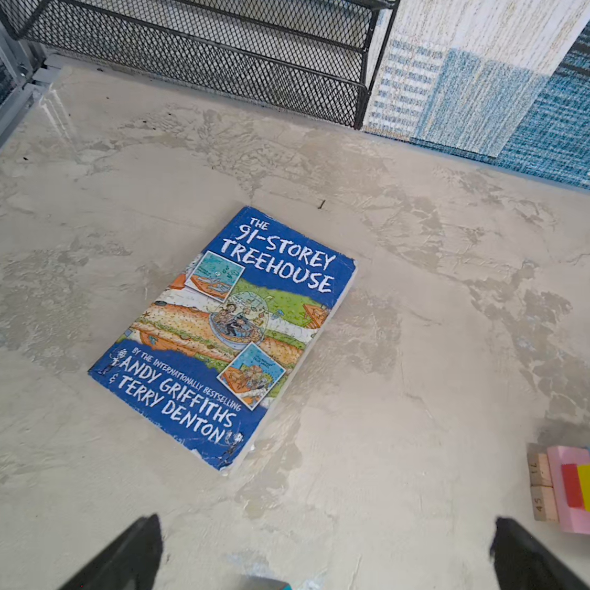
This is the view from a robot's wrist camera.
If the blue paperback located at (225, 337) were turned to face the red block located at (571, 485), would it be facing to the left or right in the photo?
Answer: right
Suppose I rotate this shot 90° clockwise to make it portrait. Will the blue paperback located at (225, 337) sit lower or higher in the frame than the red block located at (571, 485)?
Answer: higher
